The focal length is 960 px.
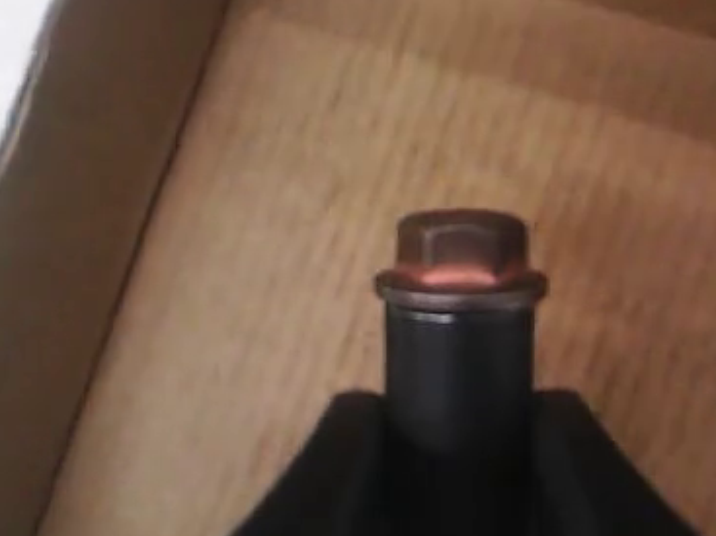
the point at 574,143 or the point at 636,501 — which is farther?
the point at 574,143

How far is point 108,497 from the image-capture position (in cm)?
18.5

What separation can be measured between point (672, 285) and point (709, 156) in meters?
0.023

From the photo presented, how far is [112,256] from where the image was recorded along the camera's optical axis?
0.185 metres

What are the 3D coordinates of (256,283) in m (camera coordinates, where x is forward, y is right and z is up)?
(0.181, -0.019, -0.003)

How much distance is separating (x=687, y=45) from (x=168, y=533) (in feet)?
0.419

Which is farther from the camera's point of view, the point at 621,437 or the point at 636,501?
the point at 621,437

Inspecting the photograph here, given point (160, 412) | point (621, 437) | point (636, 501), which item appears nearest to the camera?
point (636, 501)

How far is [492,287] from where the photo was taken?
10.5cm

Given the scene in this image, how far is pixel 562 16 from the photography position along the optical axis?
0.166 m

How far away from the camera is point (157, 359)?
18.4cm

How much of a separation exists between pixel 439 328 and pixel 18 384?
0.098 meters

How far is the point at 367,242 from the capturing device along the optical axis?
0.175m

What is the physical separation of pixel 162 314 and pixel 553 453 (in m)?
0.103

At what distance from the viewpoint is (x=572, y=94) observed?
16.7cm

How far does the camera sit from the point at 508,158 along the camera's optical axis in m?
0.169

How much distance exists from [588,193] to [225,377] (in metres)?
0.074

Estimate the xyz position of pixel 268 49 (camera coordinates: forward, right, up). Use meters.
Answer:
(0.182, -0.017, 0.042)

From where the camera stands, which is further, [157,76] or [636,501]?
[157,76]

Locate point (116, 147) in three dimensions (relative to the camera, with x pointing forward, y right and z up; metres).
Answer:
(0.176, -0.043, 0.022)

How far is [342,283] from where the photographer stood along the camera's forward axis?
6.94 inches

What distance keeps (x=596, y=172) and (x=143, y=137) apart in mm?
84

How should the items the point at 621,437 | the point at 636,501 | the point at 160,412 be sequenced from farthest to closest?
the point at 160,412 → the point at 621,437 → the point at 636,501
